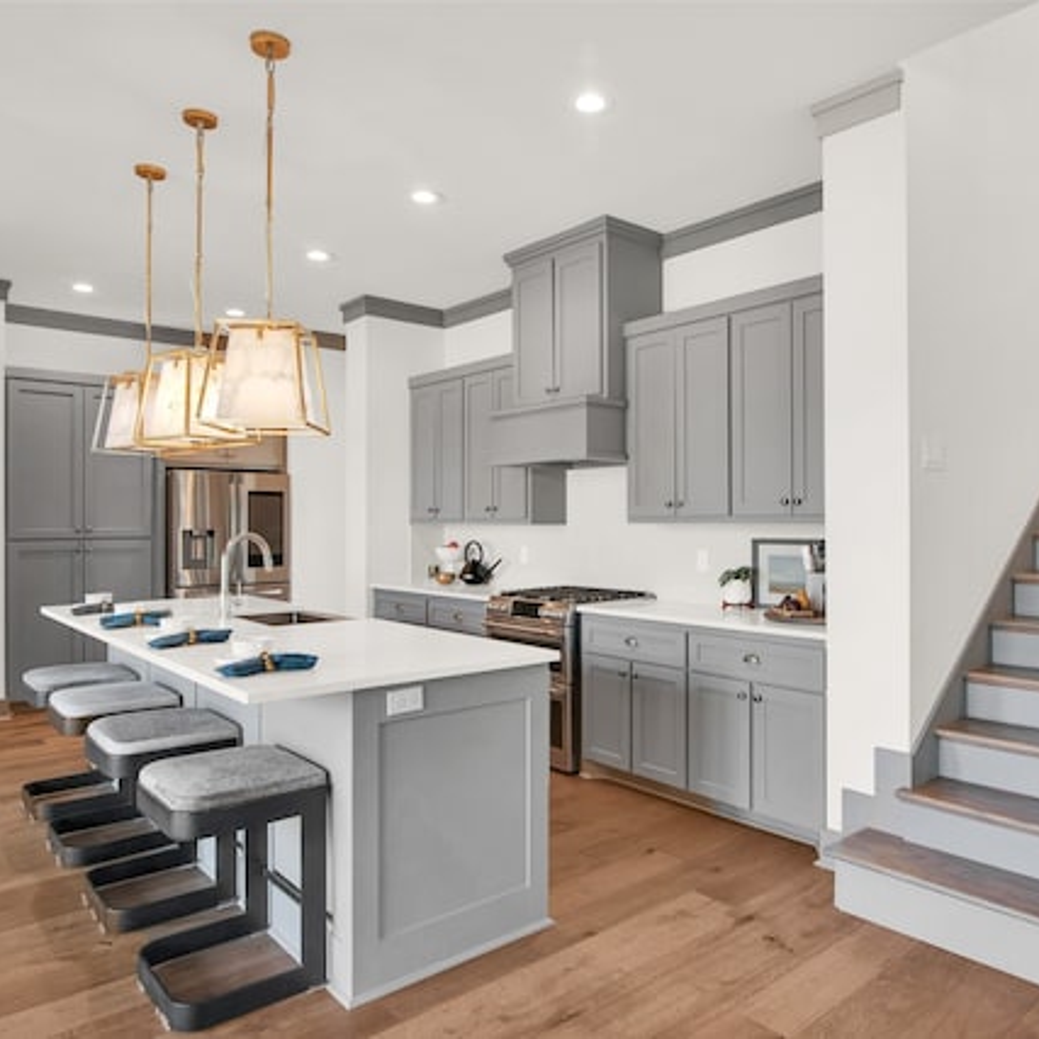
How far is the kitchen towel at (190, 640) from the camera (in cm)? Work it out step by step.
Edge pixels: (147, 642), (231, 633)
Physical size ~ 28.7 cm
Size in pixels = sqrt((231 - 147)**2 + (642 - 633)**2) = 84 px
Focal length ~ 870 px
Distance = focal length * physical size / size in pixels = 870 * 28.7 / 84 = 297.2 cm
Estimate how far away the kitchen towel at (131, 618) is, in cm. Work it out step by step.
Edge pixels: (99, 621), (171, 615)
Physical size ~ 29.1 cm
Size in pixels = sqrt((171 - 99)**2 + (621 - 615)**2) = 72 px
Distance = focal length * physical size / size in pixels = 870 * 29.1 / 72 = 351.6 cm
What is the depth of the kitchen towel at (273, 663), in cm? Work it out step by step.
Edge pixels: (217, 668), (318, 657)
Physical size ~ 28.1 cm
Size in pixels = sqrt((318 - 217)**2 + (668 - 657)**2) = 102 px
Distance = focal length * physical size / size in pixels = 870 * 28.1 / 102 = 239.7 cm
